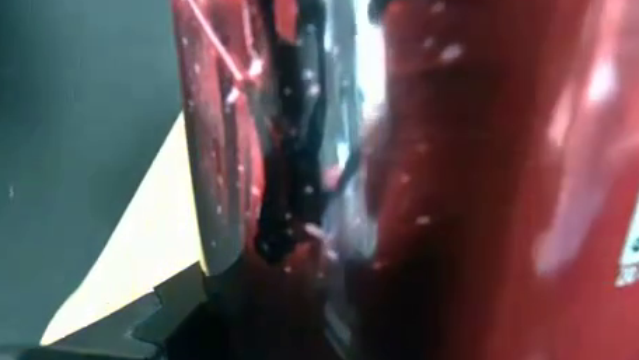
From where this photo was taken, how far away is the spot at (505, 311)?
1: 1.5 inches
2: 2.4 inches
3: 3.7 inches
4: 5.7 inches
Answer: 2
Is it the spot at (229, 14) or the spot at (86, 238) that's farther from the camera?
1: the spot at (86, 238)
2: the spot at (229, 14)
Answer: 1
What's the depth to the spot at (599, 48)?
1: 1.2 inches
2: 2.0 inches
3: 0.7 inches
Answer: 2
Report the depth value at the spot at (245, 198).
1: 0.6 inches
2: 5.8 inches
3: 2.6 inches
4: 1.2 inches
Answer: 3
